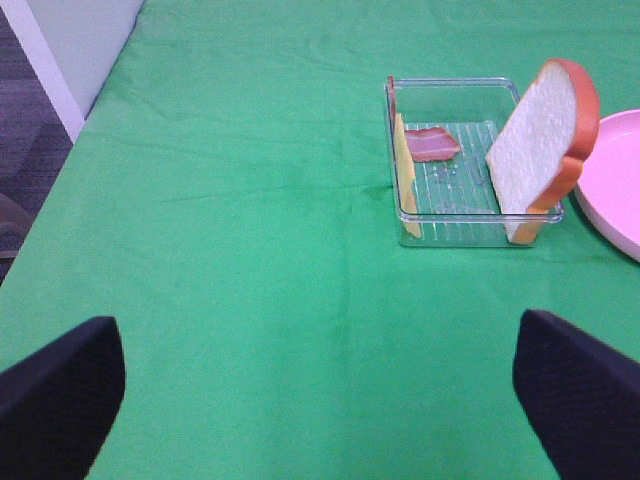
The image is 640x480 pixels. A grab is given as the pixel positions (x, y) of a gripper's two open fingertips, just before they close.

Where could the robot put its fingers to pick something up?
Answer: [[374, 181], [434, 183]]

